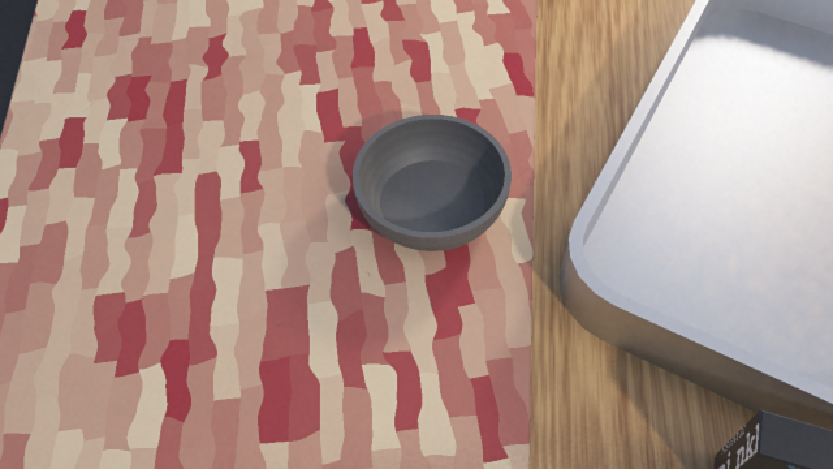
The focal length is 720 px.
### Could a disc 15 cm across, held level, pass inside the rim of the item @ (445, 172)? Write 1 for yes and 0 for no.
0

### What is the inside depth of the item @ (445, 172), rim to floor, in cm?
2 cm

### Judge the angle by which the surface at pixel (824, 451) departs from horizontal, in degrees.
0 deg

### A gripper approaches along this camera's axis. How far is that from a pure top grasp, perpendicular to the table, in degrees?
35 deg

